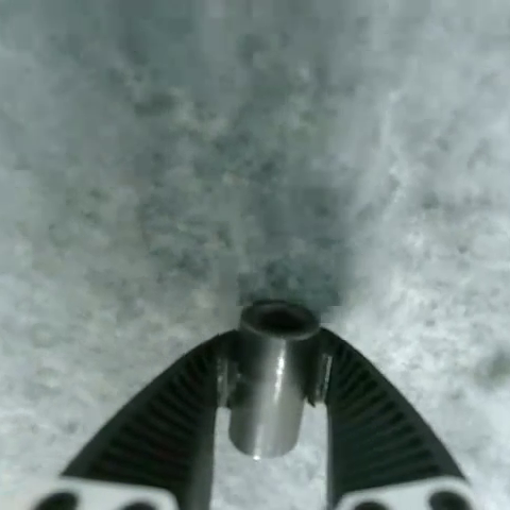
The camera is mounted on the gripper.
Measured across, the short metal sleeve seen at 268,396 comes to 1.7 cm.
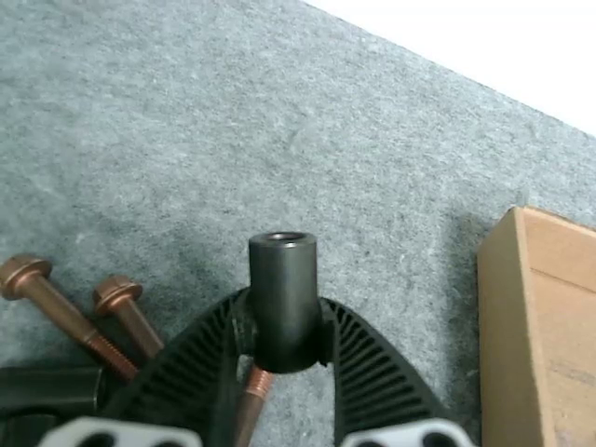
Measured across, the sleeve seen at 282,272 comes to 1.9 cm.
